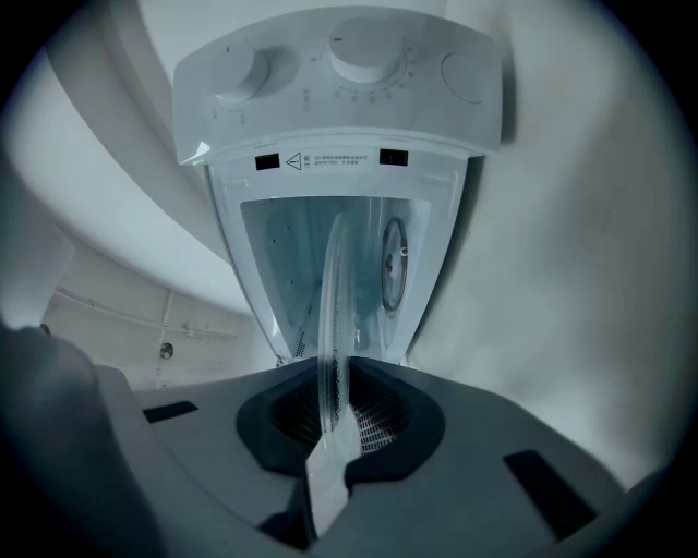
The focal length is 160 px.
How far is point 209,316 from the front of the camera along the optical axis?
2.119 meters

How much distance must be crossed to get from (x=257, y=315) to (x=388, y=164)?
0.244m

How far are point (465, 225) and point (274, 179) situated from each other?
0.185 m

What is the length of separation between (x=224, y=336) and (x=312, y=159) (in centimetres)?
350.4

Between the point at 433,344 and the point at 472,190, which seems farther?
the point at 433,344

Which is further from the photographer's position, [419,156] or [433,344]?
[433,344]

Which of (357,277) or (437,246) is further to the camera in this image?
(357,277)

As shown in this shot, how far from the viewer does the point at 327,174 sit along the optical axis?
0.120 meters

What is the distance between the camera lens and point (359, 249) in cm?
45.1

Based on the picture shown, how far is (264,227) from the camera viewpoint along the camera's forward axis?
17.8 centimetres

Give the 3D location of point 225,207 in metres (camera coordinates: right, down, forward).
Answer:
(-0.124, -0.070, 0.134)

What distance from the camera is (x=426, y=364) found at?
215 millimetres

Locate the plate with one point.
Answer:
(333, 293)

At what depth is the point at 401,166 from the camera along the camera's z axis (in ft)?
0.357

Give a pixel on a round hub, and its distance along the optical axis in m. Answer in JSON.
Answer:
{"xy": [393, 265], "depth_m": 0.297}

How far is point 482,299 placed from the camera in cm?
12.0

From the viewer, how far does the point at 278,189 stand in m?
0.131

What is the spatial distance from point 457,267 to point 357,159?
14.4 cm

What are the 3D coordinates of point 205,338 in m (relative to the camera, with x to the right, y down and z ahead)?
(-2.429, 1.019, 2.154)
